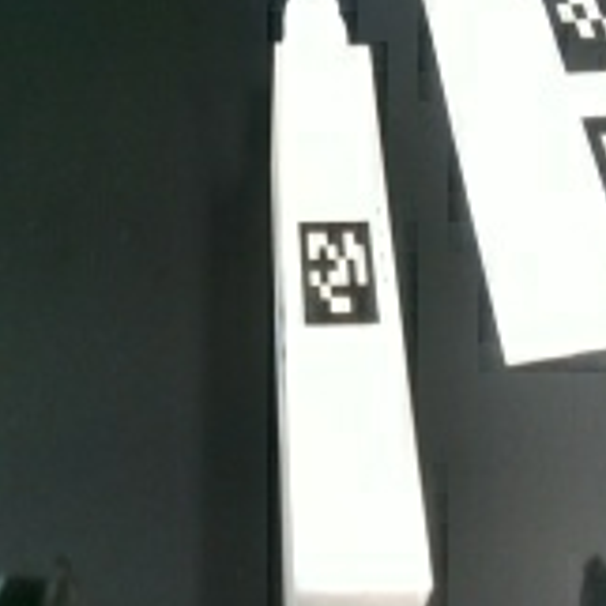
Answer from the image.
* **the spot at pixel (65, 491) depth from viewpoint:** 16.2 centimetres
* **the spot at pixel (370, 1) depth estimate:** 24.1 centimetres
* **farther object (the spot at pixel (114, 596) | the spot at pixel (479, 144)):** the spot at pixel (479, 144)
* **the spot at pixel (159, 254) z-depth:** 19.1 centimetres
* **the spot at pixel (212, 600) distance from lens:** 15.4 centimetres
* **line length the spot at pixel (212, 600) to the spot at pixel (370, 1):** 15.1 centimetres
